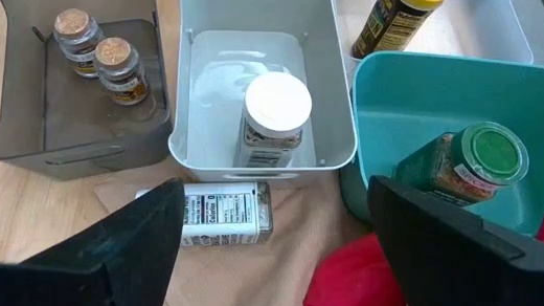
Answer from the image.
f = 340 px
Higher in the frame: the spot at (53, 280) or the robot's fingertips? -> the robot's fingertips
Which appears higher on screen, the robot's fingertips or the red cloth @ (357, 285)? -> the robot's fingertips
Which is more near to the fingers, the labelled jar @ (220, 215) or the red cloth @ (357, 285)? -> labelled jar
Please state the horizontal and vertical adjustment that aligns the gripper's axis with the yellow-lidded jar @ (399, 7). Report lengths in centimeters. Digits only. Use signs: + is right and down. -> +12.9, -5.9
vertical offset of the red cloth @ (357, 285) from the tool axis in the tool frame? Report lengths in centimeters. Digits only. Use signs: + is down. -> +14.0
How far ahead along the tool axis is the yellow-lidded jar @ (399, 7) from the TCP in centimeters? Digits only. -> 22.5
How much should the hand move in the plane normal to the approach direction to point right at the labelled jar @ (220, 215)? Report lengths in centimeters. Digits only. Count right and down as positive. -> -2.6, +9.1
